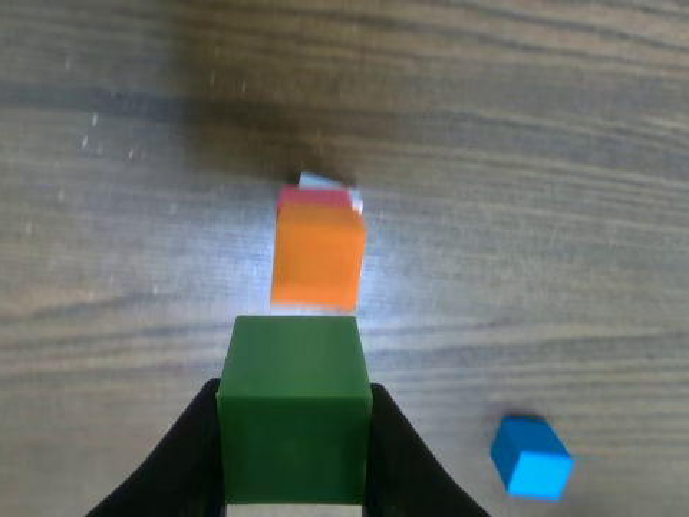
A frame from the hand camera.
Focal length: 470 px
What does the orange cube at (317, 257) measure across (cm)? Answer: 2.7 cm
hey which is further back, the green cube at (294, 395) or the orange cube at (317, 257) Answer: The orange cube
